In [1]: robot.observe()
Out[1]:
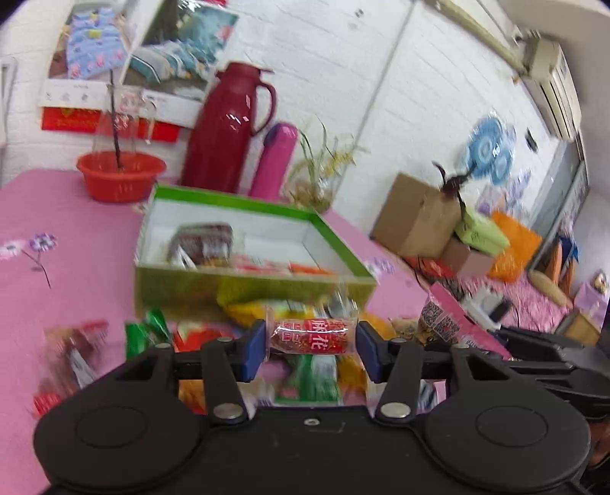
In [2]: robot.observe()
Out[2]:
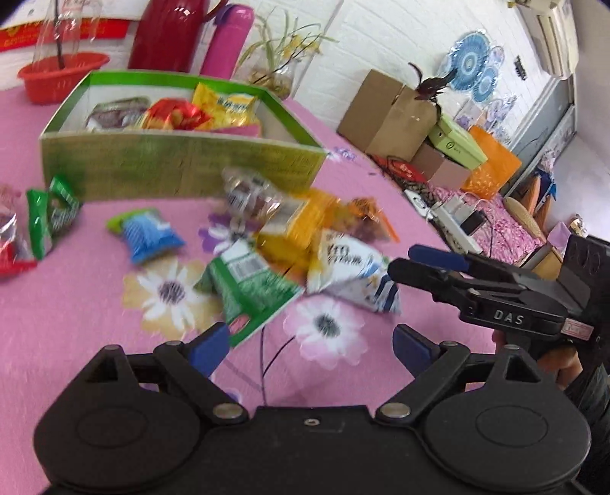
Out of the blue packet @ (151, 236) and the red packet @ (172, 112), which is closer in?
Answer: blue packet
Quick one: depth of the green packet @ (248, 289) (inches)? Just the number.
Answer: 6.8
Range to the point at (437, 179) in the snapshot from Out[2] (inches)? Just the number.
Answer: 37.0
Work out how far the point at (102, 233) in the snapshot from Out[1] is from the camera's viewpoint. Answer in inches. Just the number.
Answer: 13.0
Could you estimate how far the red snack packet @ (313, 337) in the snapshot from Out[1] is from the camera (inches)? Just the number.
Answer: 5.3
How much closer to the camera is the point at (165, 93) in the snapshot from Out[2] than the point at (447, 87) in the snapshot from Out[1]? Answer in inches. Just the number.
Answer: 18.2
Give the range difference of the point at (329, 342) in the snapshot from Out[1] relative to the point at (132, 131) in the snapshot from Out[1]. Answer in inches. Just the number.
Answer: -10.8
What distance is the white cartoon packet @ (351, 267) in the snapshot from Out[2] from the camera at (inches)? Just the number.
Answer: 9.0
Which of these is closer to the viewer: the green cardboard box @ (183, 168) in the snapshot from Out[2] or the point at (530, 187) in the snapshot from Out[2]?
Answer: green cardboard box @ (183, 168) in the snapshot from Out[2]
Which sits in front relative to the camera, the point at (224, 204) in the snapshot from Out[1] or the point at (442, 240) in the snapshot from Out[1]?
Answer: point at (224, 204) in the snapshot from Out[1]
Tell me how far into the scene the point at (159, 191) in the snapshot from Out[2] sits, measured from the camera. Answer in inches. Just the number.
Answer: 8.9
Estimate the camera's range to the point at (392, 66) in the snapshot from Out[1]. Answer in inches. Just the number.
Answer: 25.8
